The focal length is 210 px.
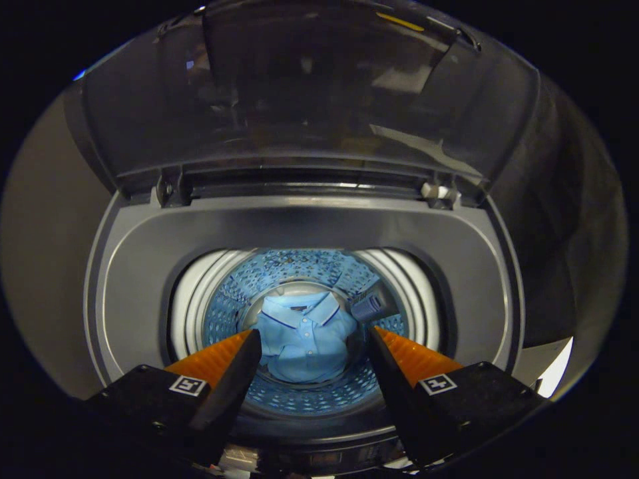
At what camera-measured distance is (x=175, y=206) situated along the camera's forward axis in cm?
13.1

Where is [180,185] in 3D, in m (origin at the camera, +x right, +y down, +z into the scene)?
(-0.104, -0.046, 0.130)

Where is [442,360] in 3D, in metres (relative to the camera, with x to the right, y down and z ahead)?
(0.070, 0.078, 0.086)

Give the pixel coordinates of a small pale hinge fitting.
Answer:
(440,193)

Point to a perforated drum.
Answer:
(231, 292)

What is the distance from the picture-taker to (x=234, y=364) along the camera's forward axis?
0.307 feet

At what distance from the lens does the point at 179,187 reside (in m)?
0.129

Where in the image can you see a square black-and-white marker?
(188, 384)

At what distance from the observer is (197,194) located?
143 millimetres

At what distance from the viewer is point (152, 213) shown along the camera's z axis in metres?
0.125

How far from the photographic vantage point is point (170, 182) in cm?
13.0

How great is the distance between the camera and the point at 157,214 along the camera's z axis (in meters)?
0.125

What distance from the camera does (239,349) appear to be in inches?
4.44
